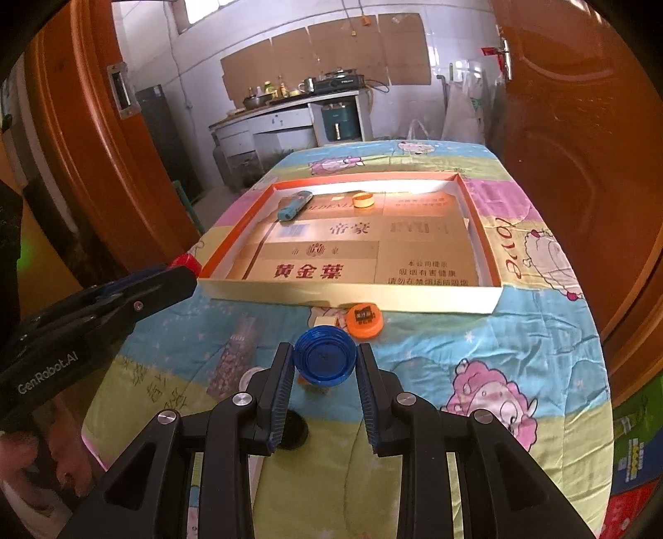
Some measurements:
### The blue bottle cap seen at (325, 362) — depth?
119 millimeters

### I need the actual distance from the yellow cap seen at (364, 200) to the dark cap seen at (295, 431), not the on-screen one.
288 millimeters

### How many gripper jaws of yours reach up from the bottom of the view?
Two.

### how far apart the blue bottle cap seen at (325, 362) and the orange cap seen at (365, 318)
91 millimeters

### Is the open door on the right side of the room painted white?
No, it's reddish-brown.

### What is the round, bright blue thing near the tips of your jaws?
A plastic bottle cap.

